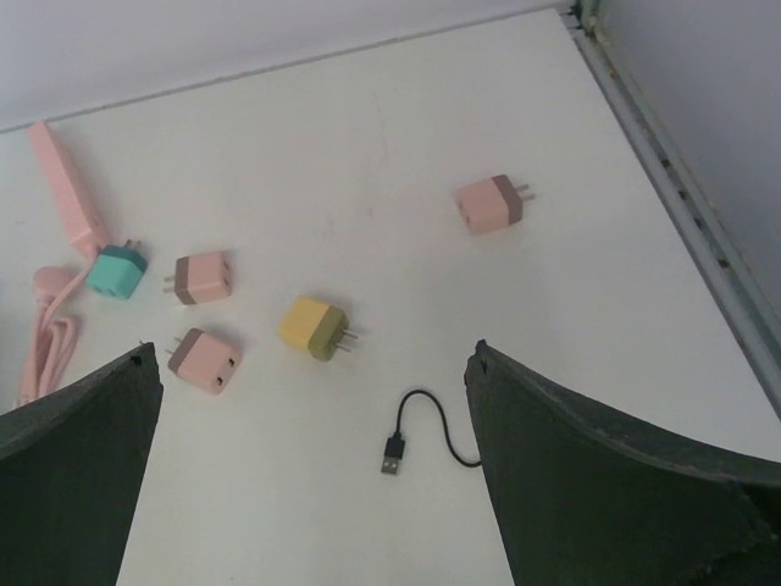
How far must I translate sideways so my jaws align with the yellow plug? Tell me briefly.

0.3cm to the left, roughly.

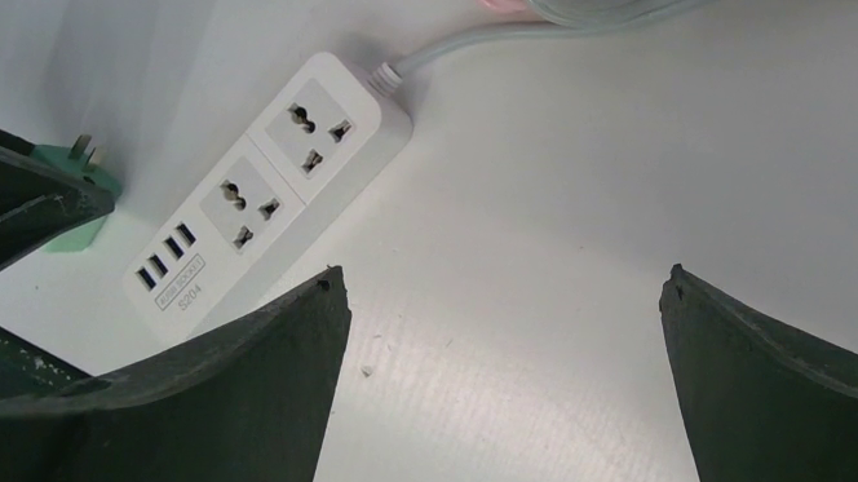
How far must I translate sideways so my jaws align with the white power strip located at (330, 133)? Tell me briefly.

7.8cm to the left, roughly.

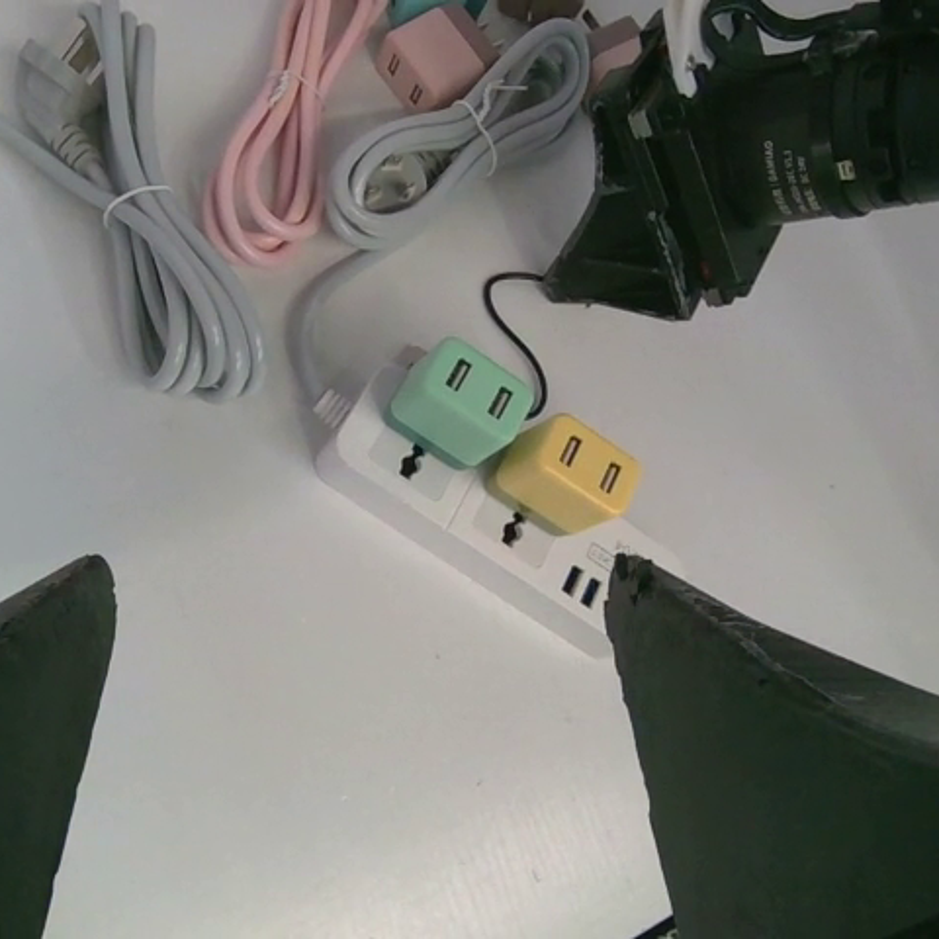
How far must I translate sideways so my jaws align with the yellow plug? Tell me briefly.

7.3cm to the right, roughly.

